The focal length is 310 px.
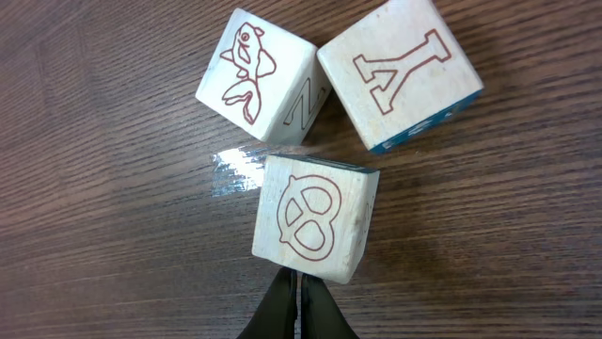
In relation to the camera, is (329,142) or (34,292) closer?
(329,142)

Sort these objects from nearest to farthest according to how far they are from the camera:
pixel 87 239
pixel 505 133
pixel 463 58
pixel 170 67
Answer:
1. pixel 463 58
2. pixel 505 133
3. pixel 170 67
4. pixel 87 239

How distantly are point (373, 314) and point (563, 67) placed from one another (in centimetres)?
9.6

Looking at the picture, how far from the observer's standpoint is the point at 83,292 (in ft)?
0.532

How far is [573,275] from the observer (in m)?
0.086

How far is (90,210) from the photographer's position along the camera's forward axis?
158 mm

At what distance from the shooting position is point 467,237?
96 mm

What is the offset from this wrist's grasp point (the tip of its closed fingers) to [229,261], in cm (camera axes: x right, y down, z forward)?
(-2.9, 0.4, 3.3)

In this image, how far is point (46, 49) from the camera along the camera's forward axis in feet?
0.549

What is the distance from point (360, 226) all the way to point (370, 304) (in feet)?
0.145

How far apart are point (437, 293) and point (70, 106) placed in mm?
194

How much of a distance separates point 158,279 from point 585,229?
0.529 feet

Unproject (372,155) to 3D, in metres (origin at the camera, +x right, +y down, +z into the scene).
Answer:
(0.026, -0.004, 0.106)

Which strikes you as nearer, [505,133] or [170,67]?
[505,133]

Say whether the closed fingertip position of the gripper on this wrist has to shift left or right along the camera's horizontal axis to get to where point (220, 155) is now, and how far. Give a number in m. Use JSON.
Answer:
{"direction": "left", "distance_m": 0.032}

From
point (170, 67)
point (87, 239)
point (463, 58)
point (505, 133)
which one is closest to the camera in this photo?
point (463, 58)

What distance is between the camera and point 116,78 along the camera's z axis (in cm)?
14.9

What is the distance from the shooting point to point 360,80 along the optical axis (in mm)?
77

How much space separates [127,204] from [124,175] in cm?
1.4

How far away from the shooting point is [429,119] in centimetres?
7.5

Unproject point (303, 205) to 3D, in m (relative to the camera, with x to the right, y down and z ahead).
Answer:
(0.001, 0.010, 0.082)

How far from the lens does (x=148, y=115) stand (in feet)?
0.465

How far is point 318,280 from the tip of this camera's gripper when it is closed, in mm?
16

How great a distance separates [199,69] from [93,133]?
0.072 metres

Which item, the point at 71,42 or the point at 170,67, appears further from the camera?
the point at 71,42

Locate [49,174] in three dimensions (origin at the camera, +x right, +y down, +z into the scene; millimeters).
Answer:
(-140, 3, 170)

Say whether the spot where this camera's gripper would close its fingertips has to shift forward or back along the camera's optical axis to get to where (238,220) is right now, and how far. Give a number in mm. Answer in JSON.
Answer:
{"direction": "forward", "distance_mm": 31}
